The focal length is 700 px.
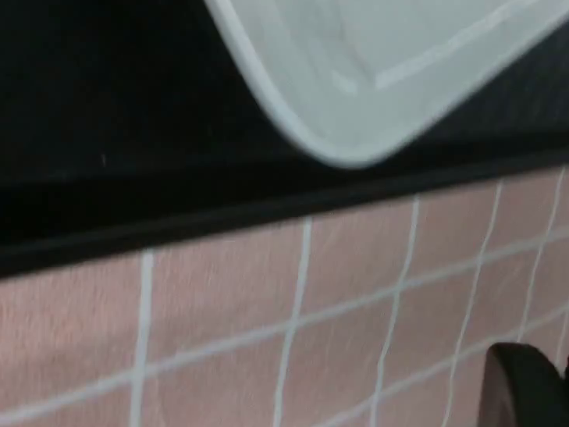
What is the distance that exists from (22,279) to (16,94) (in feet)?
0.116

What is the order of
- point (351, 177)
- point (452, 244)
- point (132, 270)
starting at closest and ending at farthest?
point (132, 270), point (351, 177), point (452, 244)

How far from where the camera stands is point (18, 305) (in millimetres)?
135

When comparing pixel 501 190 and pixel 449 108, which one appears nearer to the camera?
pixel 449 108

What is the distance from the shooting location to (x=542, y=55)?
23.6 cm

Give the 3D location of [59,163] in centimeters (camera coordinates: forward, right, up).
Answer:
(13.2, -4.2, 0.9)

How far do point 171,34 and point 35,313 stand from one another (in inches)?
2.39

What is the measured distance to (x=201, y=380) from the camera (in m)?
0.177

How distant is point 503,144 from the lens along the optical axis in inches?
9.34

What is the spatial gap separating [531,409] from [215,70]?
9.1 cm

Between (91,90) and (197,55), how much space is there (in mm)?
24

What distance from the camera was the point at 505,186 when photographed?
0.253 meters

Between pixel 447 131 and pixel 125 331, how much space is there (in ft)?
0.370

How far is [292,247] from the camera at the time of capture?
184 mm

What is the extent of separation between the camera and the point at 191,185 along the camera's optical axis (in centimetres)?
15.3

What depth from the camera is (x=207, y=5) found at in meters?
0.143

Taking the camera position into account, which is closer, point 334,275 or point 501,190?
point 334,275

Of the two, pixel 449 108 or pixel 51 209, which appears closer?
pixel 51 209

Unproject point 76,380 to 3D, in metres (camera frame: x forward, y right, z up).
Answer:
(0.150, -0.044, -0.036)

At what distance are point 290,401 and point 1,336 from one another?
0.095m

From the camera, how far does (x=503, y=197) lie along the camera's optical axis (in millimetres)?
255

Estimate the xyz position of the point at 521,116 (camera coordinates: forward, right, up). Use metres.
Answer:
(0.240, 0.081, 0.033)

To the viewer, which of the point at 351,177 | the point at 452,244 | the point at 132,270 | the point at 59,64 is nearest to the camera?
the point at 59,64
